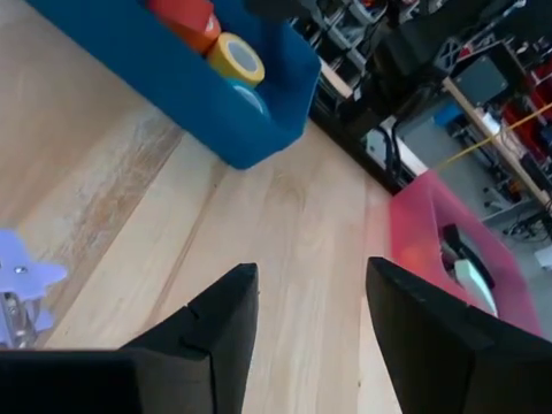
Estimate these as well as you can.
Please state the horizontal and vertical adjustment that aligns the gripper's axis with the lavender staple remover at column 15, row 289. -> 119 millimeters to the left; 30 millimeters down.
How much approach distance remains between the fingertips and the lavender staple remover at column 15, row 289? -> Roughly 36 millimeters.
